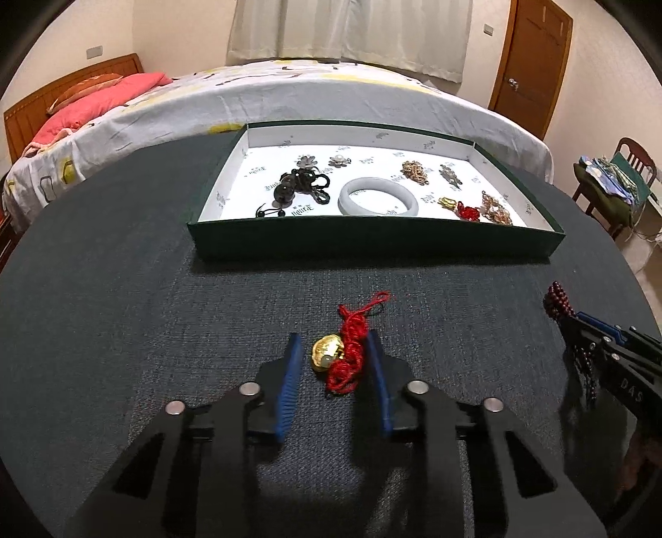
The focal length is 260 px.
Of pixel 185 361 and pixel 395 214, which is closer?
pixel 185 361

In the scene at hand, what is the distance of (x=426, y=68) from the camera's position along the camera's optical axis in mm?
1255

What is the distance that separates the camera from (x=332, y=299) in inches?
5.90

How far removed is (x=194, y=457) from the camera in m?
0.05

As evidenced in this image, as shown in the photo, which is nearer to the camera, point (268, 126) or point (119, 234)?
point (119, 234)

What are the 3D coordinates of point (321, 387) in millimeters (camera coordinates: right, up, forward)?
(-6, -54, 116)

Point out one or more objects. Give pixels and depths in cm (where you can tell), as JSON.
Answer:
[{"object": "round table", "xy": [124, 289], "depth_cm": 13.8}, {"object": "beads", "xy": [558, 300]}, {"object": "gold pendant", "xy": [327, 352], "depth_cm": 11.8}, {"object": "bed", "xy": [289, 95], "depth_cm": 39.3}, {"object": "bunched red cord", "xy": [354, 330]}, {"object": "pale bangle", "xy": [378, 196]}]

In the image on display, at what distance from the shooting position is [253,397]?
73mm

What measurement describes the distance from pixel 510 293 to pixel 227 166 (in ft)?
0.89

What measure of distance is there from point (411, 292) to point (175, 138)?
552 mm

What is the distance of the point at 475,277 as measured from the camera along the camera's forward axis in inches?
6.75

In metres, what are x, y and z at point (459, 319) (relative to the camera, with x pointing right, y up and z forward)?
(0.080, -0.027, 0.147)

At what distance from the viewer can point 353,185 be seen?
221mm

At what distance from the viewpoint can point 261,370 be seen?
90 mm

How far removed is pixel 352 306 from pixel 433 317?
2.01 inches

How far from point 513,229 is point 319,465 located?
202mm

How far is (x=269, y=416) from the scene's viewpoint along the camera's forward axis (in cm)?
6.8

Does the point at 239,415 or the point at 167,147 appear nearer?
the point at 239,415
